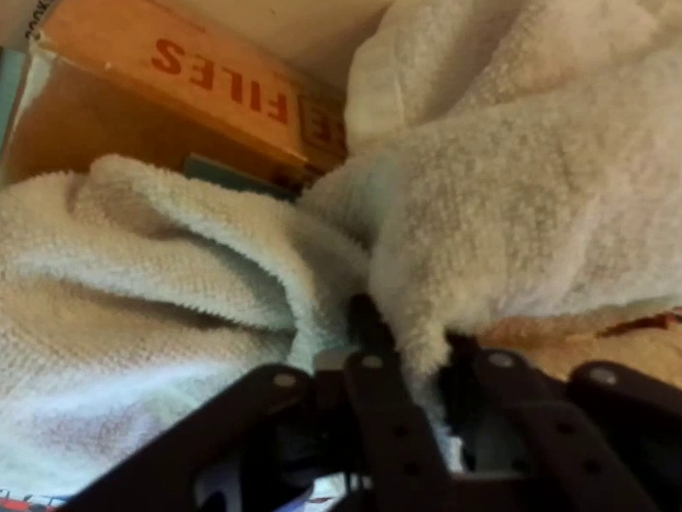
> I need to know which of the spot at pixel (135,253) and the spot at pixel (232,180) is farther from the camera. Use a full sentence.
Seen from the camera, of the spot at pixel (135,253) and the spot at pixel (232,180) the further one is the spot at pixel (232,180).
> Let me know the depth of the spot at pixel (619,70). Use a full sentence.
The spot at pixel (619,70) has a depth from the camera of 143 millimetres.
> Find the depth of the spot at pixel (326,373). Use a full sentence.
The estimated depth of the spot at pixel (326,373) from the camera is 132 millimetres.
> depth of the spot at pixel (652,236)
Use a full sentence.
The range from the camera to the spot at pixel (652,236) is 142 millimetres.
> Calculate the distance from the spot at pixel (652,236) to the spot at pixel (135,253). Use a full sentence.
From the spot at pixel (652,236) to the spot at pixel (135,253) it is 116 millimetres.
